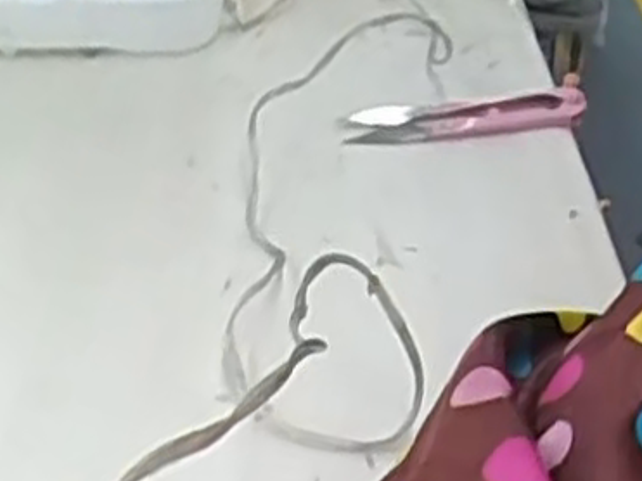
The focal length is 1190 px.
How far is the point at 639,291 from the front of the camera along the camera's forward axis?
12.39 inches

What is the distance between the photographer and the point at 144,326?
0.399 metres

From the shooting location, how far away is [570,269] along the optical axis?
43.9cm

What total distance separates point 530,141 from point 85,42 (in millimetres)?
204

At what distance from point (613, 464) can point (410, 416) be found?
9.2 cm

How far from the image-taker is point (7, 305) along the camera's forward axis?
0.406 metres

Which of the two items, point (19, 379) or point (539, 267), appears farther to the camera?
point (539, 267)

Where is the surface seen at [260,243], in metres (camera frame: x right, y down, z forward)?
(-0.022, 0.001, 0.436)

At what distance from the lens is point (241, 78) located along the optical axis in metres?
0.523

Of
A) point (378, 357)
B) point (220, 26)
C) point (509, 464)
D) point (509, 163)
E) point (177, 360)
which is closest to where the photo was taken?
point (509, 464)

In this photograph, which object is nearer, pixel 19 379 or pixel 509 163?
pixel 19 379

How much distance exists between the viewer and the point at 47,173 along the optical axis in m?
0.472

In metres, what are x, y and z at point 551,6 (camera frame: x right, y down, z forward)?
(0.289, -0.295, 1.473)

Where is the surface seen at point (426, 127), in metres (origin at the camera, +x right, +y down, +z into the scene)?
(0.044, -0.047, 0.493)

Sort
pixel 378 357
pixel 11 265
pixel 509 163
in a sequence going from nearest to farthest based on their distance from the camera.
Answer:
pixel 378 357
pixel 11 265
pixel 509 163

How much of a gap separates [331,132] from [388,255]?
82 millimetres

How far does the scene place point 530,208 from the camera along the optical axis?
17.91 inches

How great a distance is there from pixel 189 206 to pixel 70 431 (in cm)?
12.3

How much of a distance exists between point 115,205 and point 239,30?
0.138 meters

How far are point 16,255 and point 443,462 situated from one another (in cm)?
21.6

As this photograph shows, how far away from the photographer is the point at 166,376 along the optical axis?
38.1cm

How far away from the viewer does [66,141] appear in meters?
0.490

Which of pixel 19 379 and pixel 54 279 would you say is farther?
pixel 54 279
